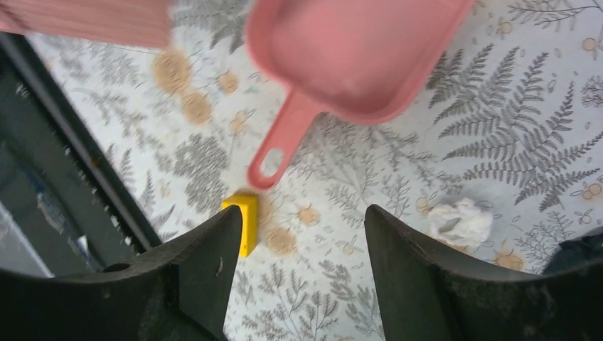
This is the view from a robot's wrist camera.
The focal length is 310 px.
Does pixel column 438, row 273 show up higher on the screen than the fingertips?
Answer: No.
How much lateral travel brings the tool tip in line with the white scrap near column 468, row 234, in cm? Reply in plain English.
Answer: From here, 13.3 centimetres to the right.
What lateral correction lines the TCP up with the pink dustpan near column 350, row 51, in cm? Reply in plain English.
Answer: It's 3.8 centimetres to the right.
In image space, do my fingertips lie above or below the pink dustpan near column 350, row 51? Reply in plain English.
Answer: The fingertips appear below the pink dustpan near column 350, row 51 in the photo.
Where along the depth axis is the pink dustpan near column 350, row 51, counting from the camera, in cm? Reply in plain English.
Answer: The camera is 24.7 centimetres from the pink dustpan near column 350, row 51.
